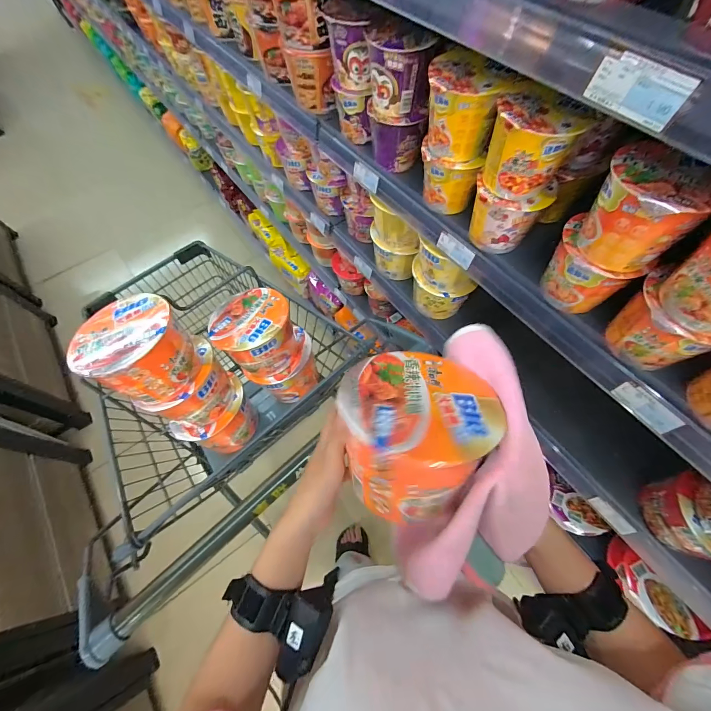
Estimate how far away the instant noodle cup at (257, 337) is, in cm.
62.5
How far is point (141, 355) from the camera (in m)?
0.442
